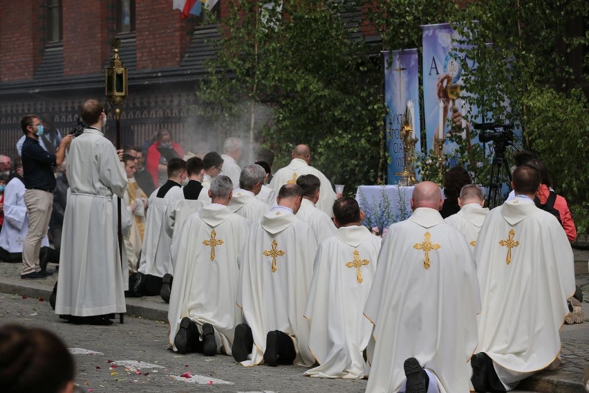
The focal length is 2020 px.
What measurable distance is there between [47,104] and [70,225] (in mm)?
29798

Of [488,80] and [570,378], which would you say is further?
[488,80]

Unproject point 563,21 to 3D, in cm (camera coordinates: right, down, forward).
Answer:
(376, -244, 2812)

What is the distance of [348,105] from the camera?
111 feet

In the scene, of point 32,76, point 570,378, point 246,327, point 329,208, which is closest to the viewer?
point 570,378

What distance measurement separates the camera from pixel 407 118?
29578mm

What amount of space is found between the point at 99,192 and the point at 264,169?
198 centimetres

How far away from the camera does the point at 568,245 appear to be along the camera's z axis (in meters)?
14.9

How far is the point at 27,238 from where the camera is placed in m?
26.3

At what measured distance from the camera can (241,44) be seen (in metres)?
36.0

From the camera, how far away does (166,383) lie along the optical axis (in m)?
14.6

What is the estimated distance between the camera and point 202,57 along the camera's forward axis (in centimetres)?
4544

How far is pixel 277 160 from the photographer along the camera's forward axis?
34.4 m

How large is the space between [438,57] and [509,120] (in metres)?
3.02

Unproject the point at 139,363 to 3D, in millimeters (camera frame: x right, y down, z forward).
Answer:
(-1248, 1348, 16281)

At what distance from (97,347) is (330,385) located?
136 inches

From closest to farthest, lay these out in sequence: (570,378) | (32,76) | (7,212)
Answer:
(570,378)
(7,212)
(32,76)

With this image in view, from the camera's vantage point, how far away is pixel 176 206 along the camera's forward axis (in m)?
23.0

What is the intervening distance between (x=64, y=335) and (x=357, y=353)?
13.7 feet

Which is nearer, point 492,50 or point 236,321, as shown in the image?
point 236,321

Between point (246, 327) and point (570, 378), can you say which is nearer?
point (570, 378)

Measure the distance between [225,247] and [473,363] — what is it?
4270 mm

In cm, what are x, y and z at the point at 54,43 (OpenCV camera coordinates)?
(-646, -410, 5425)
